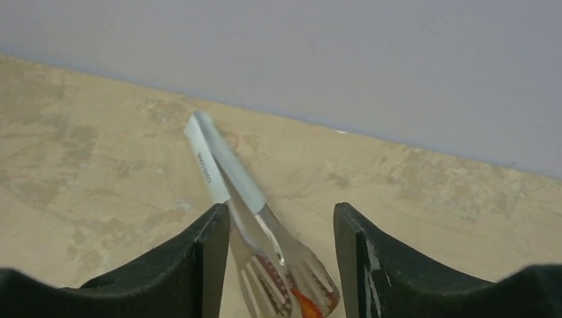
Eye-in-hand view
depth to the spot at pixel (513,224) (inches): 15.4
depth to the spot at pixel (78,113) (inches): 16.6
far object the spot at pixel (498,142) vs the spot at pixel (385,17): spot at pixel (498,142)
distance from camera to the spot at pixel (67,103) (inches): 16.9
distance from camera to the spot at pixel (455,1) (inches): 12.2
depth of the spot at pixel (81,225) (inches): 13.6
